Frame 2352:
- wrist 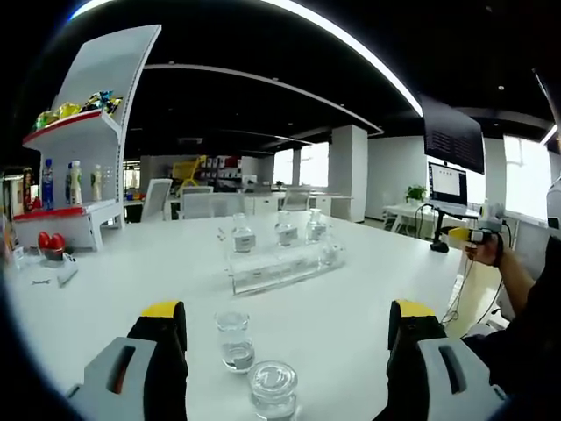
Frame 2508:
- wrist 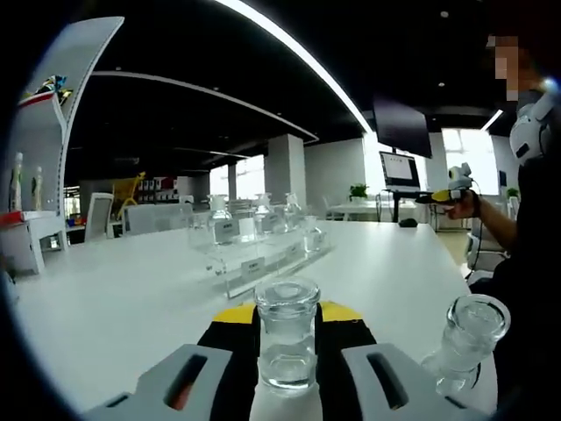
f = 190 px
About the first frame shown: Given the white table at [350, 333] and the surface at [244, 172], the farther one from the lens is the surface at [244, 172].
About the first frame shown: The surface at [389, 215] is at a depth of 2429 mm.
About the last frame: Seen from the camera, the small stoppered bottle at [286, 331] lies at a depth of 88 mm.
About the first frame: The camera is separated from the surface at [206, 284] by 380 mm.
